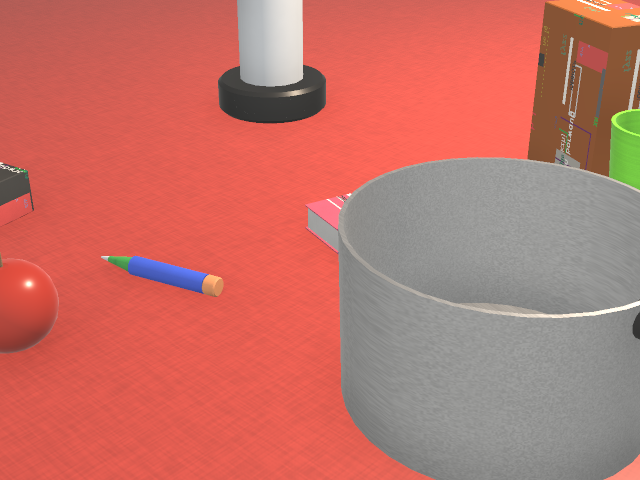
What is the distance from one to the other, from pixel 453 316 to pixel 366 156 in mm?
482

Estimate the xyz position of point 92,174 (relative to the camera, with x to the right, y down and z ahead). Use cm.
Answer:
(-21.9, -6.3, 87.3)

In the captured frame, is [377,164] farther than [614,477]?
Yes

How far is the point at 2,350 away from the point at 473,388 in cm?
31.2

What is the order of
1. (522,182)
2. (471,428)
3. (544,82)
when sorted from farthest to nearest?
(544,82) > (522,182) > (471,428)

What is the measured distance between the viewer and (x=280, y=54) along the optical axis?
98.4cm

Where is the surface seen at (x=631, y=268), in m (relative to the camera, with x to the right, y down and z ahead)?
(0.198, 0.018, 0.579)

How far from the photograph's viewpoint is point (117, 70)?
3.831 ft

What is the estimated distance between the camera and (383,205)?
59.1cm

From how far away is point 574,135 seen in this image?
79.4 cm

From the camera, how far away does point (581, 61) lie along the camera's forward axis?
767 mm

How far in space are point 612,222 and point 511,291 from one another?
0.312 ft

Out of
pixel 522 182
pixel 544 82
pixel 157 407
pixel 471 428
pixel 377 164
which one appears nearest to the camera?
pixel 471 428

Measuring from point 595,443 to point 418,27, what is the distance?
0.973m

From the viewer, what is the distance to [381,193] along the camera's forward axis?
586 millimetres

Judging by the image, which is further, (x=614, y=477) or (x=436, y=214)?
(x=436, y=214)

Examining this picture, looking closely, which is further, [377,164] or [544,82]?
[377,164]

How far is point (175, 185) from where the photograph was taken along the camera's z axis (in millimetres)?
850

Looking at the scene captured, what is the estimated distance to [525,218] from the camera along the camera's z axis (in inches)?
24.49

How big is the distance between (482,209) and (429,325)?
188mm

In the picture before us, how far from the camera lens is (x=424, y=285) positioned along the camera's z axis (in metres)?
0.643

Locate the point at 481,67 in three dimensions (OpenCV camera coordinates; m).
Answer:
(0.209, -0.224, 1.178)

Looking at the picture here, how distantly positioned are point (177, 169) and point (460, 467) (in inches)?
19.19
